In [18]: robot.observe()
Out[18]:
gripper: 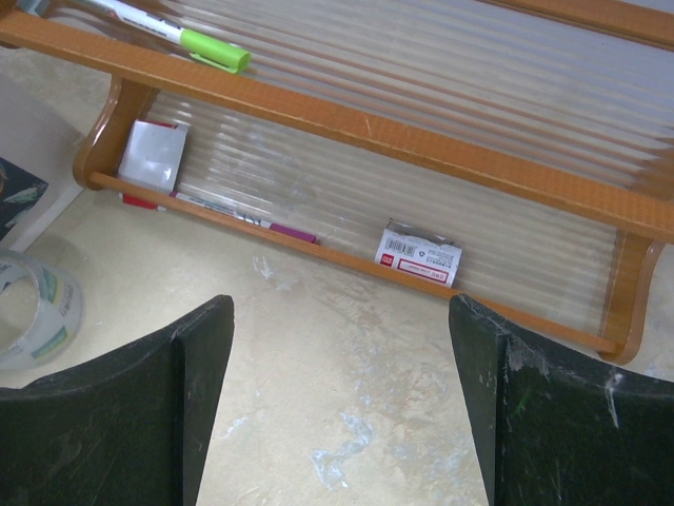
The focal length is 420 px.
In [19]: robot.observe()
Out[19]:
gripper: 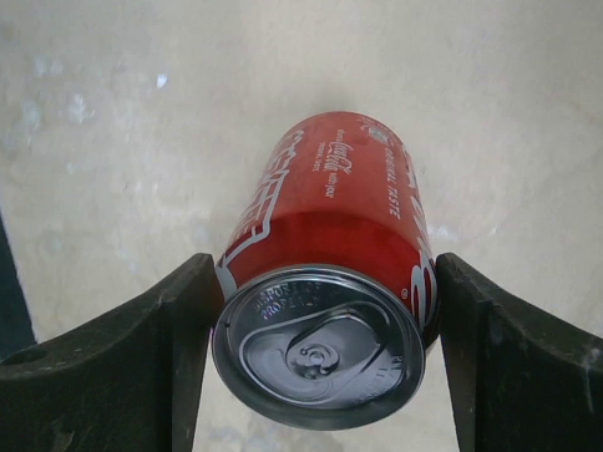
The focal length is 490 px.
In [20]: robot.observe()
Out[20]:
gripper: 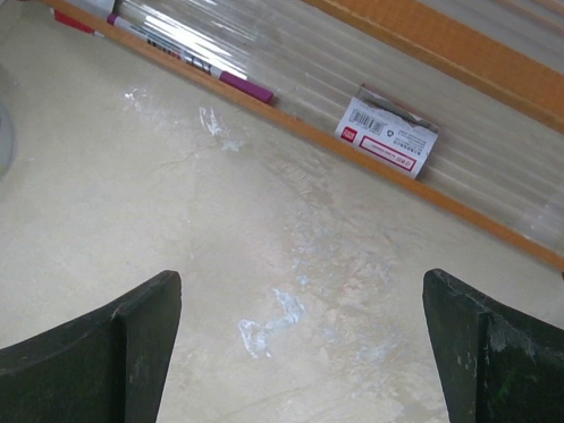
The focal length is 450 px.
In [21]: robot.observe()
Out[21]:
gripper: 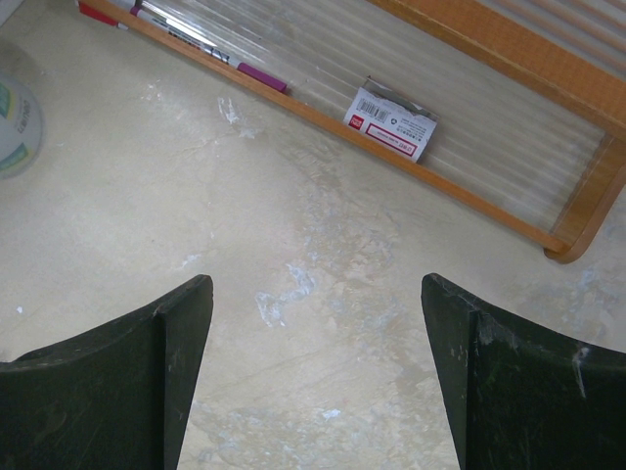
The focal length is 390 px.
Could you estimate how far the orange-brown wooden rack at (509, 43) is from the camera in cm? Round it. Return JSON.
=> {"answer_cm": 17}
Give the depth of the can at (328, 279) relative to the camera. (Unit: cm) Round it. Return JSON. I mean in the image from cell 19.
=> {"answer_cm": 11}
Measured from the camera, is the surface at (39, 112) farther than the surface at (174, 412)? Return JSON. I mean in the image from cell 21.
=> {"answer": true}
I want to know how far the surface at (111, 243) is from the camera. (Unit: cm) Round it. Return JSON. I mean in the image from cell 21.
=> {"answer_cm": 34}
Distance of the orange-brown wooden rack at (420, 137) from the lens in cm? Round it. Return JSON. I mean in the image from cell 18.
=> {"answer_cm": 23}
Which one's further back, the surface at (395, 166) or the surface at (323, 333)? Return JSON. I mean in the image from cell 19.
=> {"answer": "surface at (395, 166)"}
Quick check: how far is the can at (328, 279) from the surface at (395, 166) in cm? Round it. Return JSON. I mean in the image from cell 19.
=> {"answer_cm": 6}
